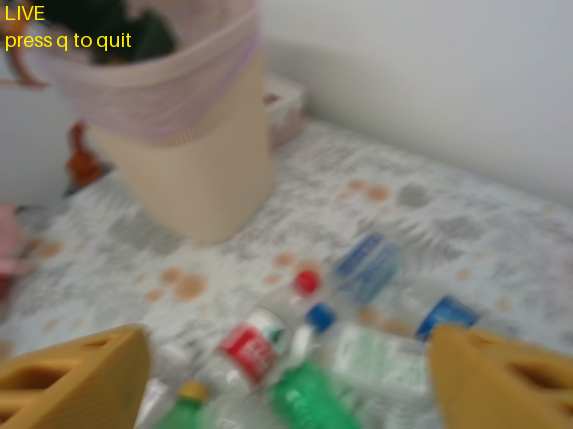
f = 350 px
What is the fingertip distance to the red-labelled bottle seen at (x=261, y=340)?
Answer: 30.8 centimetres.
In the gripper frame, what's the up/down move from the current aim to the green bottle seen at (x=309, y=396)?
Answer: 24.7 centimetres down.
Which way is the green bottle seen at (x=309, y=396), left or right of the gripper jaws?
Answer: Right.
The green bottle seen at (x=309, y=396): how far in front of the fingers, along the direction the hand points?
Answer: 16.4 centimetres.
